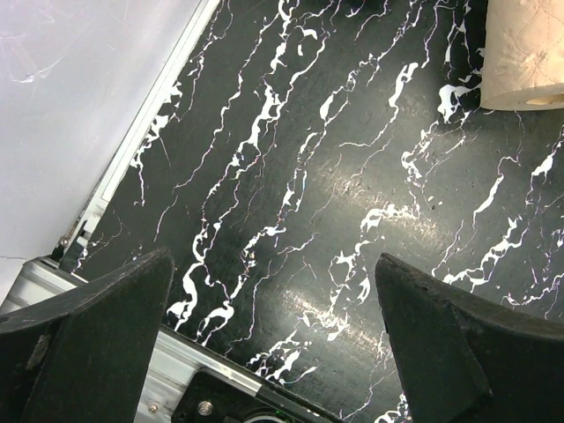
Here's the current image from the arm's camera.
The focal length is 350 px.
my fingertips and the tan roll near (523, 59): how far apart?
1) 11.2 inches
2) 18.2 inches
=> 1)
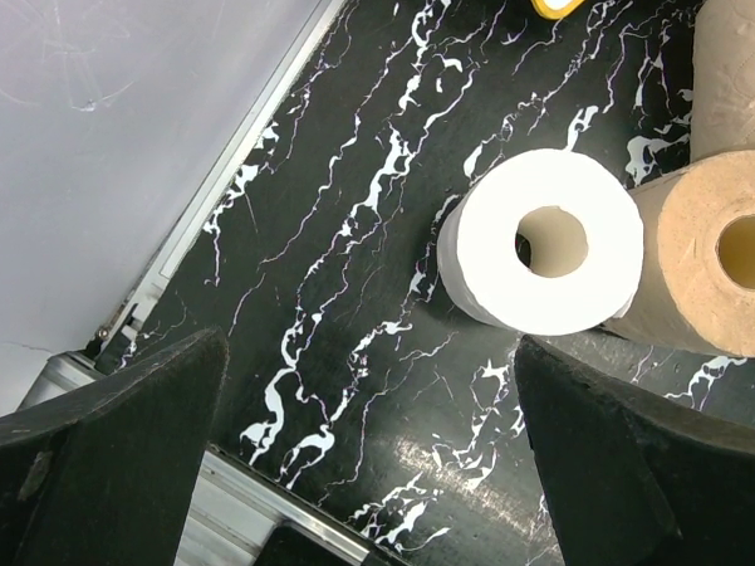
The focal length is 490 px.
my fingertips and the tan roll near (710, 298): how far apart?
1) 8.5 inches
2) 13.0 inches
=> 1)
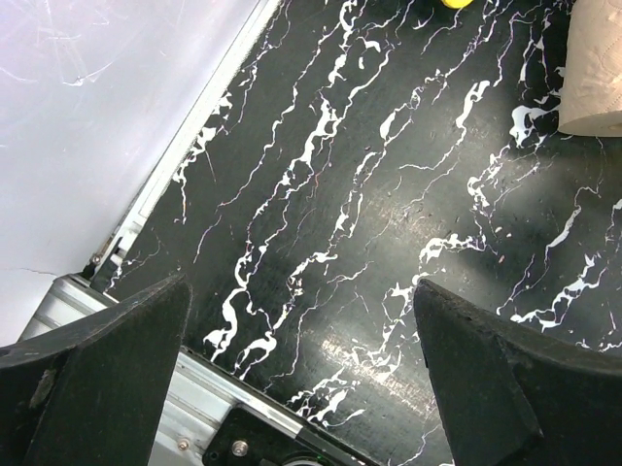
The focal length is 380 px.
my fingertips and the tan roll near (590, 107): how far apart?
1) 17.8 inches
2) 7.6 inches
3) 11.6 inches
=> 3)
